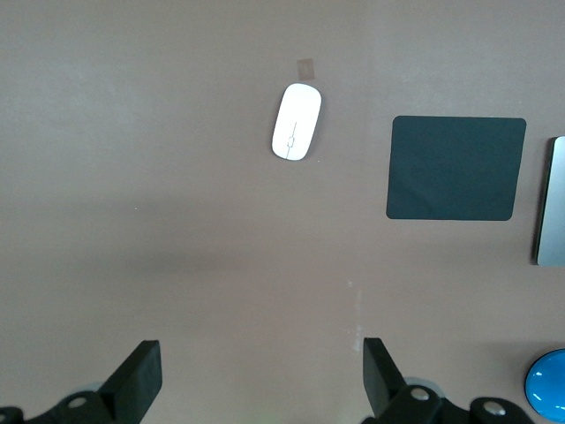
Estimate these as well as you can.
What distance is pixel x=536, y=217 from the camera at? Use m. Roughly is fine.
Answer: Pixel x=536, y=217 sits about 0.55 metres away.
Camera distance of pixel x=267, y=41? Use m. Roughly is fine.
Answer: The camera is 0.50 metres from pixel x=267, y=41.
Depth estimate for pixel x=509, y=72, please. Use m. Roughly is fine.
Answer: Depth: 0.51 metres.
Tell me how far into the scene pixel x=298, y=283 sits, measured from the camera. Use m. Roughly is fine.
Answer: 0.58 metres or so.
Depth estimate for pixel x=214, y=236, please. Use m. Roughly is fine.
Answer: That's 0.56 metres.
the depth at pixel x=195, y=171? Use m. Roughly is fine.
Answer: 0.54 metres or so.
